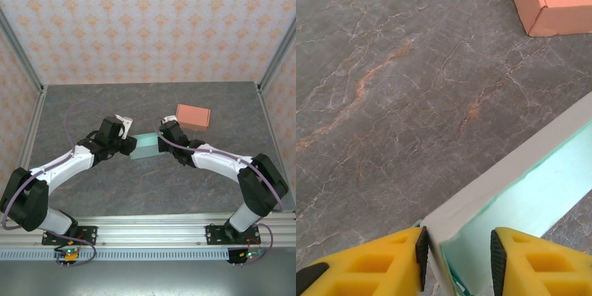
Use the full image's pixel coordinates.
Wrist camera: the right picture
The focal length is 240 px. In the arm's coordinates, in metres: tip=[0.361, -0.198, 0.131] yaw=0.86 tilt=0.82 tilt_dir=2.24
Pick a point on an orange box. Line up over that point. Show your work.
Orange box: at (583, 15)
Where the gripper would land: (435, 237)
Error right in the image ≈ 0.163 m
Error up in the image ≈ 0.237 m
Image right, in the arm's axes = (cos(yaw), sin(yaw)) = (cos(0.86), sin(0.86)) = (0.652, 0.758)
Image up, in the arm's axes = (-sin(yaw), cos(yaw)) = (-0.758, 0.652)
Move = error right * image right + error up * image up = 0.163 * (0.652, 0.758) + 0.237 * (-0.758, 0.652) = (-0.073, 0.278) m
New position = tip + move = (0.361, -0.198) + (-0.073, 0.278) = (0.288, 0.080) m
Length of the move = sqrt((-0.073)^2 + 0.278^2) = 0.287 m
Lined up to begin with (within 0.02 m)? 0.287 >= 0.02, so no
